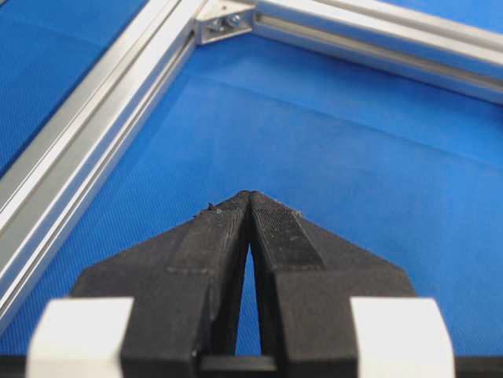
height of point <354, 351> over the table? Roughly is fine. It's 16 centimetres up.
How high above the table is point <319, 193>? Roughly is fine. It's 0 centimetres up.
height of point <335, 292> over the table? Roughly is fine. Its height is 15 centimetres.
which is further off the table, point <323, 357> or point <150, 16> It's point <323, 357>.
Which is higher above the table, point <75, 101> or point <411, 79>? It's point <75, 101>.
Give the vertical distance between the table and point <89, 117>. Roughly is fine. Its height is 2 centimetres.
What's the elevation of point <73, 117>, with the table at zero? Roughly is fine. Its height is 3 centimetres.
